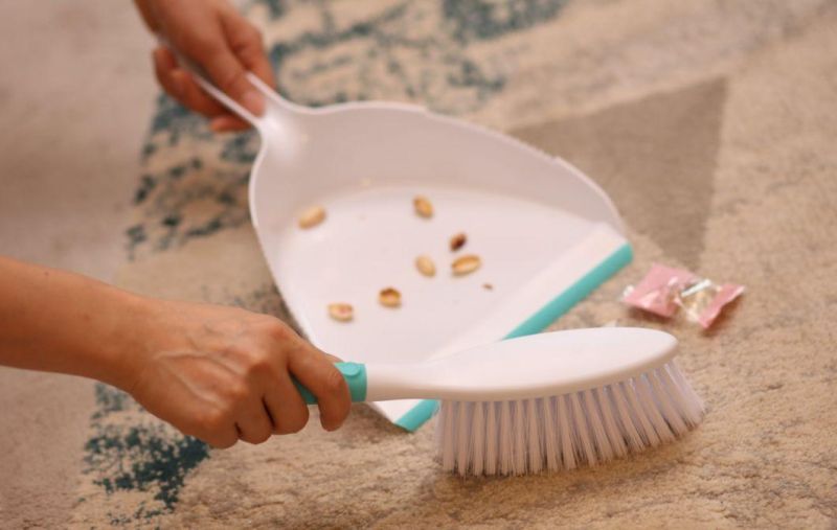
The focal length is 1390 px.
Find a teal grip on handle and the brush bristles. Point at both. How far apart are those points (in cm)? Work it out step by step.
Teal grip on handle: pixel (352, 381), depth ≈ 74.2 cm
Brush bristles: pixel (566, 425), depth ≈ 77.1 cm
Difference in the image plane ≈ 12.0 cm
Depth difference = 77.1 − 74.2 = 2.9 cm
Straight-line distance = √(difference in the image plane² + depth difference²) = √(12.0² + 2.9²) = 12.3 cm
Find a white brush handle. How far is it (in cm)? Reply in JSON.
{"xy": [517, 368], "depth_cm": 74.6}
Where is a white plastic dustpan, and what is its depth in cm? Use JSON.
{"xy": [385, 232], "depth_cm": 96.9}
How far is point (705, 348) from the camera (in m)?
0.837
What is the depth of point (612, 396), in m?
0.770
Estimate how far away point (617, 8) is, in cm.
113.2
